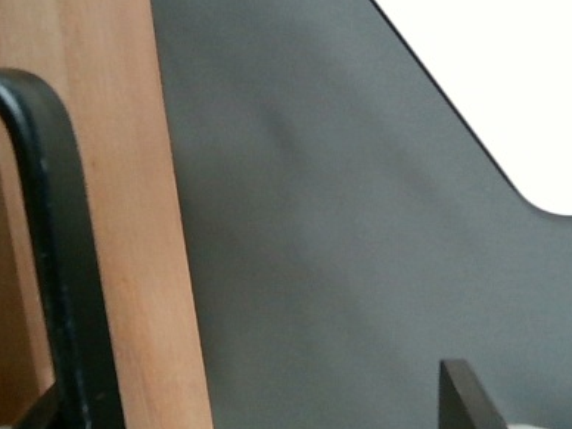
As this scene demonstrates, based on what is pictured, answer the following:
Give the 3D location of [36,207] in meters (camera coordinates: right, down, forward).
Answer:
(-0.050, -0.002, 0.115)

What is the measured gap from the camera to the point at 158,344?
0.730 feet

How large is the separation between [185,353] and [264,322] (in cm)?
19.1

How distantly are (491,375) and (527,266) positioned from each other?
0.261 feet

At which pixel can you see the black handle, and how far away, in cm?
(72,307), 11.8 cm

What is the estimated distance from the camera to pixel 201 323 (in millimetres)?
451

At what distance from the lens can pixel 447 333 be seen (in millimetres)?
386

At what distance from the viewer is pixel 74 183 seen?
0.121 m

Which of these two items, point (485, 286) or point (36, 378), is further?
point (485, 286)

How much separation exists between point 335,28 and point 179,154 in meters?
0.148

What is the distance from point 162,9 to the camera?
402 mm

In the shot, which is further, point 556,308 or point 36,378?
point 556,308

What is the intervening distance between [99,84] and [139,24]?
41 mm

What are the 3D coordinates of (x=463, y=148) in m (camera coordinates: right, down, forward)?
(0.113, -0.042, 0.356)

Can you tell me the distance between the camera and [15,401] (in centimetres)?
14.9

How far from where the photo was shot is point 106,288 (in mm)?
193

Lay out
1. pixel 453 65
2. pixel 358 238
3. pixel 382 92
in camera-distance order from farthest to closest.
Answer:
pixel 358 238
pixel 382 92
pixel 453 65

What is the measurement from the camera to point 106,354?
0.126 m
